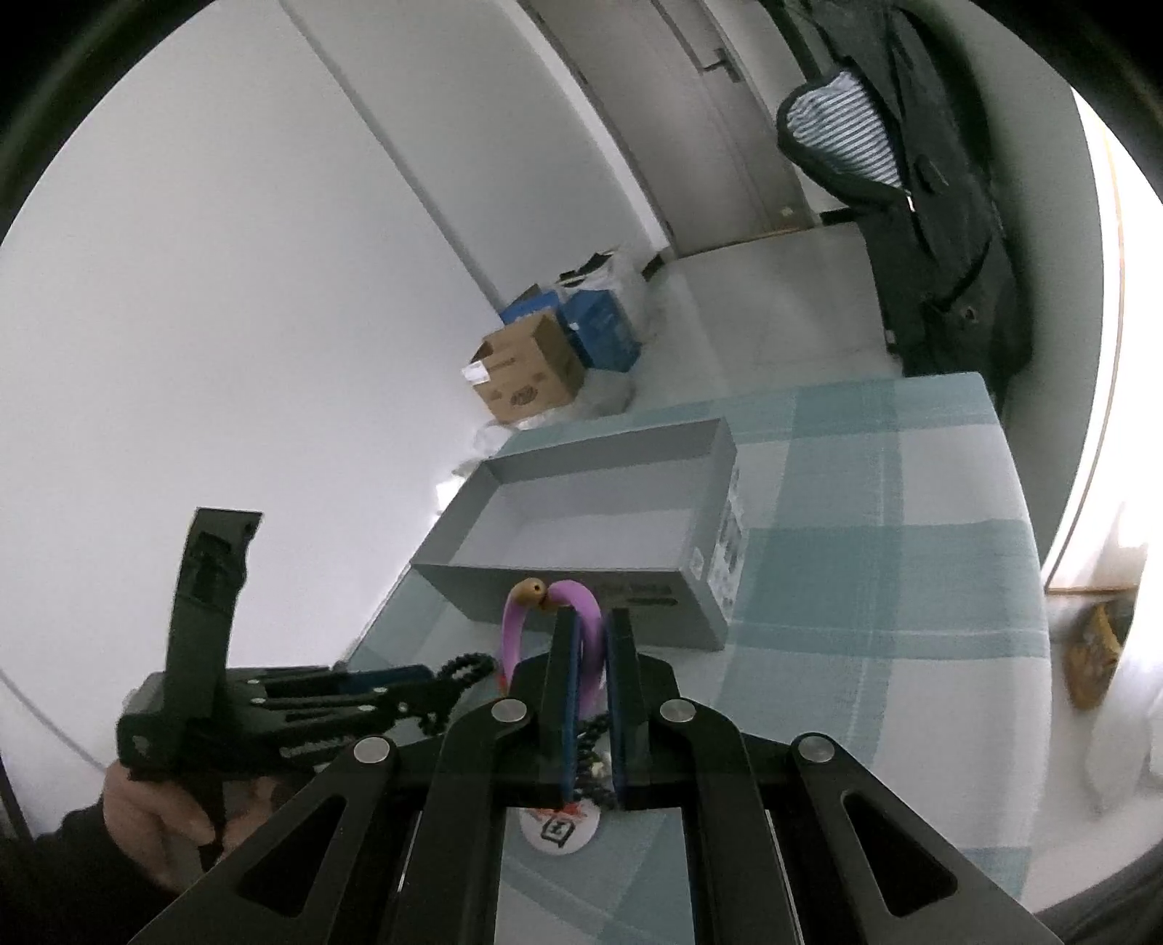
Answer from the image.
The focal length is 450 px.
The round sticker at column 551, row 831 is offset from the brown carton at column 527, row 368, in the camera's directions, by 158 mm to the right, 502 mm down and 989 mm back.
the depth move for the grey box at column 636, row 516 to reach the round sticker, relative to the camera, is closer
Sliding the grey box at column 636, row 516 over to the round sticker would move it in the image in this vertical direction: down.
